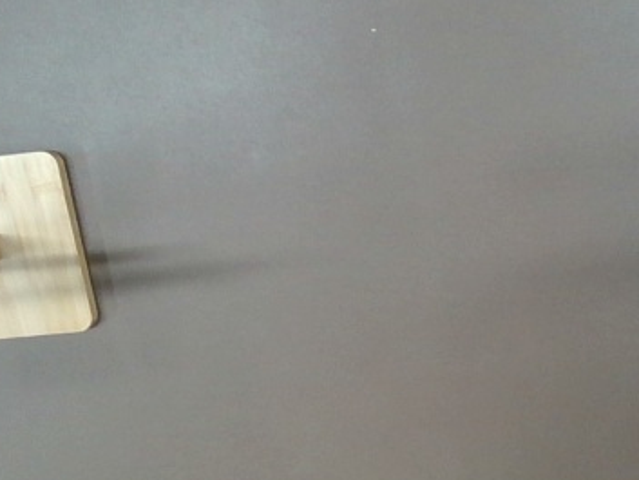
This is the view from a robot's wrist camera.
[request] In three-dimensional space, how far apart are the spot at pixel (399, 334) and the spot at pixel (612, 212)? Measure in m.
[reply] Approximately 0.214 m.
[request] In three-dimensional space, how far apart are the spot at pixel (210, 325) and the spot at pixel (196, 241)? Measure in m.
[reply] Approximately 0.077 m.
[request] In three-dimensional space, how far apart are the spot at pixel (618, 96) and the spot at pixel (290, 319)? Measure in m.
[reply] Approximately 0.340 m.
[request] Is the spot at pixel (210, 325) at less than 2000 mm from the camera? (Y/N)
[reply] Y
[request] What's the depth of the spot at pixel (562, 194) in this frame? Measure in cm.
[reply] The spot at pixel (562, 194) sits about 57.9 cm away.
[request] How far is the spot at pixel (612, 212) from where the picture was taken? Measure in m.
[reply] Estimated at 0.575 m.
